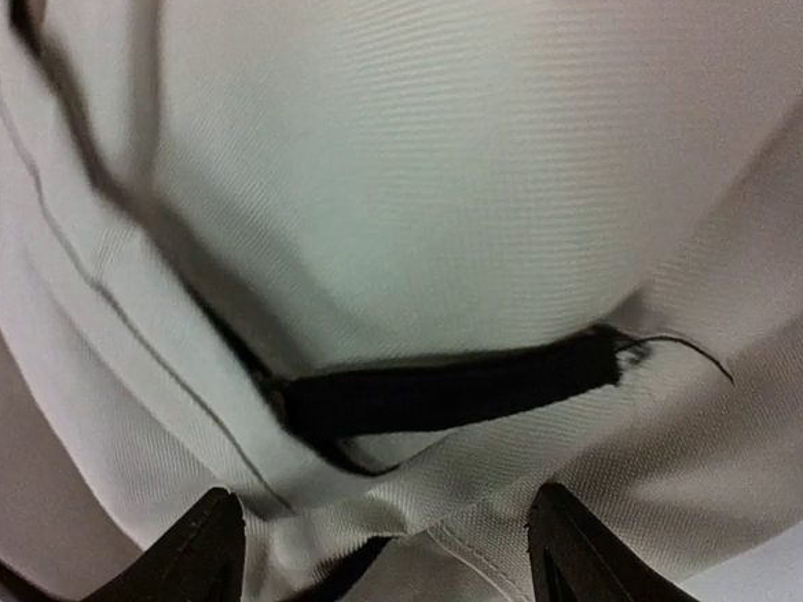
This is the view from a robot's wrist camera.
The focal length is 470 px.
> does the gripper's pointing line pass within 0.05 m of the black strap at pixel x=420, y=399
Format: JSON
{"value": true}
